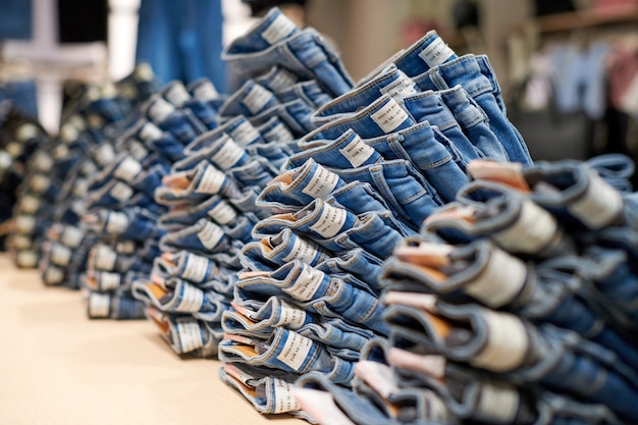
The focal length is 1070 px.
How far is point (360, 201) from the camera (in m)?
1.258
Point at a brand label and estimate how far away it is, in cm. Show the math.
Pixel: (389, 116)
Edges: (377, 123), (402, 109)
Apparent size = sqrt((402 - 377)**2 + (123 - 109)**2) = 29 px
Real size ~ 3.3 cm
Distance = focal length * real size / apparent size = 1070 * 3.3 / 29 = 121.8 cm
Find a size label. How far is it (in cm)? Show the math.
Pixel: (295, 350)
Edges: (290, 367), (299, 334)
Apparent size = sqrt((299 - 290)**2 + (367 - 334)**2) = 34 px
Real size ~ 3.9 cm
Distance = focal length * real size / apparent size = 1070 * 3.9 / 34 = 122.7 cm
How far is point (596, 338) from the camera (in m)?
0.984
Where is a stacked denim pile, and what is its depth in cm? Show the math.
Pixel: (354, 213)
Edges: (241, 390), (455, 57)
Apparent size = sqrt((455 - 241)**2 + (390 - 57)**2) = 396 px
Real size ~ 46.7 cm
Distance = focal length * real size / apparent size = 1070 * 46.7 / 396 = 126.2 cm
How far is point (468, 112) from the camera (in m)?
1.267
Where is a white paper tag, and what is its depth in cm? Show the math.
Pixel: (501, 342)
Edges: (497, 371), (507, 313)
Apparent size = sqrt((507 - 497)**2 + (371 - 313)**2) = 59 px
Real size ~ 5.2 cm
Distance = focal length * real size / apparent size = 1070 * 5.2 / 59 = 94.3 cm
